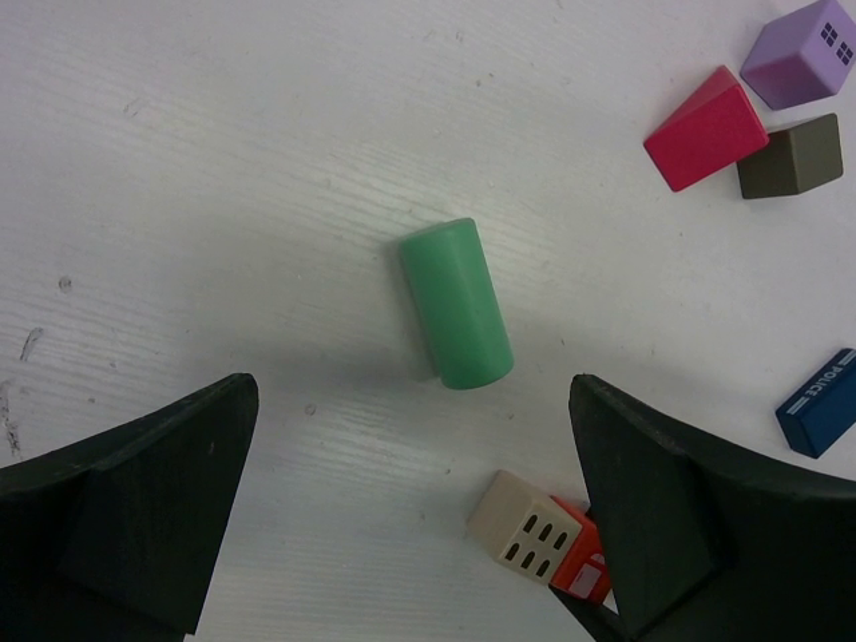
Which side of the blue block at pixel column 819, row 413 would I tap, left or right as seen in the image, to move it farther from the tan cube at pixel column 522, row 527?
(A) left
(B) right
(A) left
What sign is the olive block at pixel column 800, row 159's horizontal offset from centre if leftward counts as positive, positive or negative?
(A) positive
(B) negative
(B) negative
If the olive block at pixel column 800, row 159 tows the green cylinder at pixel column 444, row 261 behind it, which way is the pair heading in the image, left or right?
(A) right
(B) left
(A) right
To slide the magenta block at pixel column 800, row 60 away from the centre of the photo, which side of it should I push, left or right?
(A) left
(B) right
(A) left
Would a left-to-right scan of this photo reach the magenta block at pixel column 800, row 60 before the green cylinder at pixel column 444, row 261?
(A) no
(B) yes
(A) no
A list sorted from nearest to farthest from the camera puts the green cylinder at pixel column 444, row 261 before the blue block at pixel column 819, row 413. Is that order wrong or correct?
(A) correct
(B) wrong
(A) correct
